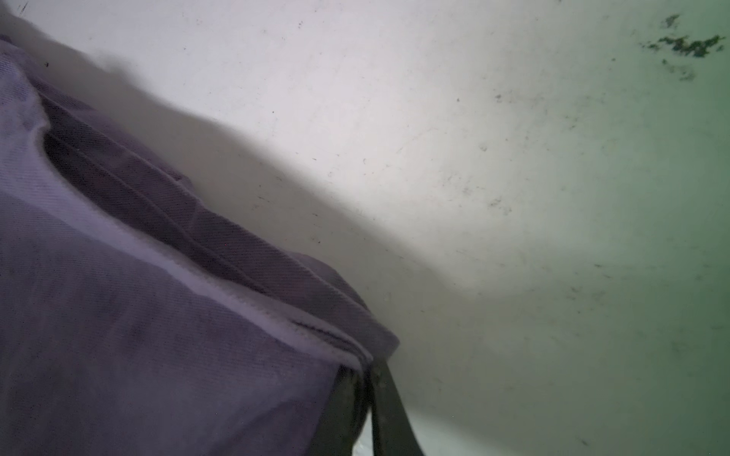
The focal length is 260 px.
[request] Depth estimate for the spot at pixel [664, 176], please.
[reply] 115mm
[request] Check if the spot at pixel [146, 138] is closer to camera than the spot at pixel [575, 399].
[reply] no
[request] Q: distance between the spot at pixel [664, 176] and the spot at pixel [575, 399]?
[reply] 100mm
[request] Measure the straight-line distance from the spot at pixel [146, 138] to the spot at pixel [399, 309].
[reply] 206mm
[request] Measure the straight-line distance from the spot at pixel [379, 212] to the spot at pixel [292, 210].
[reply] 51mm
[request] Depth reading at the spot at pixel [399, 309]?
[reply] 127mm
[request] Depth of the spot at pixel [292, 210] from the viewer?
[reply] 148mm
